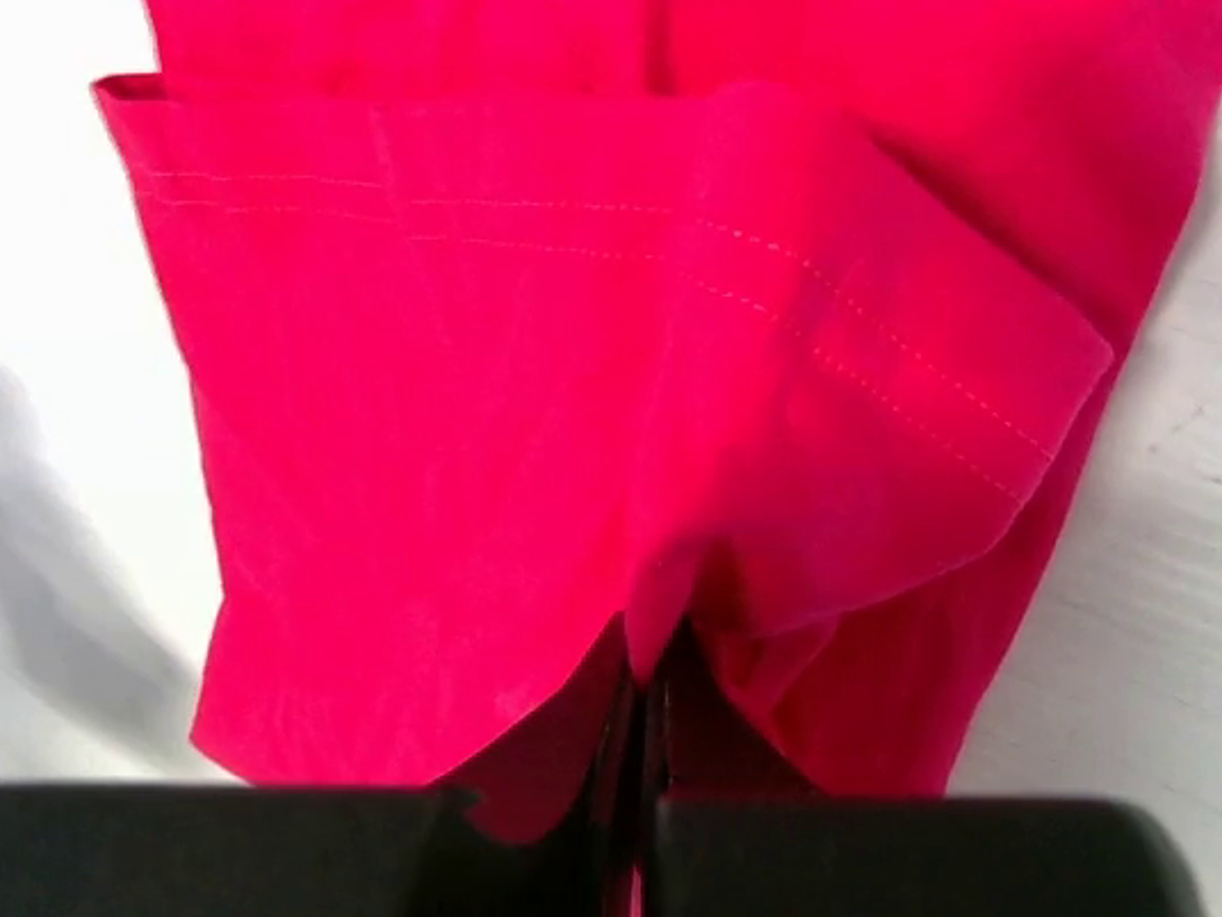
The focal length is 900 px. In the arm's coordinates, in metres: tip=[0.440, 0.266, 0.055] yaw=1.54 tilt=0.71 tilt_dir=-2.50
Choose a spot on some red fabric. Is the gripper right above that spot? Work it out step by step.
Red fabric: pixel (714, 297)
Spot straight below the gripper: (727, 576)
Error right in the picture ≈ 0.005 m
Error up in the picture ≈ 0.054 m
Picture right, in the arm's axes = (cos(yaw), sin(yaw)) = (cos(1.54), sin(1.54)) = (0.031, 1.000)
Picture up, in the arm's axes = (-sin(yaw), cos(yaw)) = (-1.000, 0.031)
Move = error right · picture right + error up · picture up = 0.005 · (0.031, 1.000) + 0.054 · (-1.000, 0.031) = (-0.054, 0.007) m
Goal = tip + move = (0.440, 0.266) + (-0.054, 0.007) = (0.386, 0.273) m
Distance to move = √((-0.054)² + 0.007²) = 0.054 m
Lined up (within 0.02 m)? 0.054 ≥ 0.02, so no
